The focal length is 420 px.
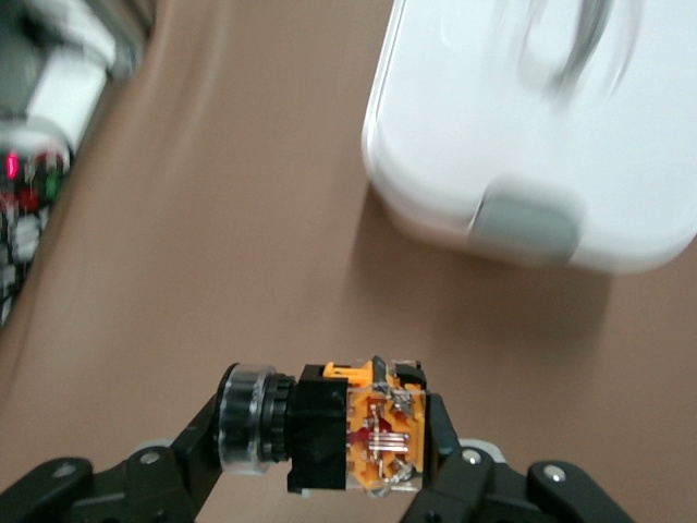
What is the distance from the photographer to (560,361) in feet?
1.32

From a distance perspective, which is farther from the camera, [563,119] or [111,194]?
[111,194]

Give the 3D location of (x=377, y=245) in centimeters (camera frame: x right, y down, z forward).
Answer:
(2.5, -2.0, 41.9)

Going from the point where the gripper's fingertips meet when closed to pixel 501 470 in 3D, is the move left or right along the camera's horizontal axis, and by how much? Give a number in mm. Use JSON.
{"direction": "right", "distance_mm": 50}

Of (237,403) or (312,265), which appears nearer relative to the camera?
(237,403)

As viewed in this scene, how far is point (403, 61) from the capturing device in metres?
0.28

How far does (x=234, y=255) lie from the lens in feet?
1.37

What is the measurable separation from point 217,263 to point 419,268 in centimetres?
20.0

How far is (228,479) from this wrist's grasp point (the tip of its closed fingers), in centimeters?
27.7

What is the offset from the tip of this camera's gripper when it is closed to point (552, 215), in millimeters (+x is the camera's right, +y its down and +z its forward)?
(136, -94, 100)

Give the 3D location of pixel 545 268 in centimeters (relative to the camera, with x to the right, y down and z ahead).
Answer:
(19.1, 0.2, 41.5)

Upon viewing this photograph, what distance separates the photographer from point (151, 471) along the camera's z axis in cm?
10.4

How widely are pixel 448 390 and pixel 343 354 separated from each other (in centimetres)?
10.4

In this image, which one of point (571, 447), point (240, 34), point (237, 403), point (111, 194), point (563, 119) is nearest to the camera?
point (237, 403)

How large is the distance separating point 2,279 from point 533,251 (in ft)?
1.52

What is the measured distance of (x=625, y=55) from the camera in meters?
0.29

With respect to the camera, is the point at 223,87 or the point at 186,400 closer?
the point at 186,400

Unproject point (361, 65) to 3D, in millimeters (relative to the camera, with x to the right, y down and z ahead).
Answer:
(10, -214, 450)

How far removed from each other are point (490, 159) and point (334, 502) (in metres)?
0.32

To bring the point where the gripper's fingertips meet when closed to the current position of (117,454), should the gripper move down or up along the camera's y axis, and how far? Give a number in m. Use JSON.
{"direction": "down", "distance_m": 0.112}

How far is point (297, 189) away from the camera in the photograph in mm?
428

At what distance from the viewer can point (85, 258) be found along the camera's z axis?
1.365 feet

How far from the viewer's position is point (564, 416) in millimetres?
395

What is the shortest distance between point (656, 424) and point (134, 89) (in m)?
0.62

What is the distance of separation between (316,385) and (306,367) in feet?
0.04

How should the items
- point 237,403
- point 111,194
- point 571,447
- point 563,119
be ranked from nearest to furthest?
point 237,403, point 563,119, point 571,447, point 111,194

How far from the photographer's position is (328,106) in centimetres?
44.2
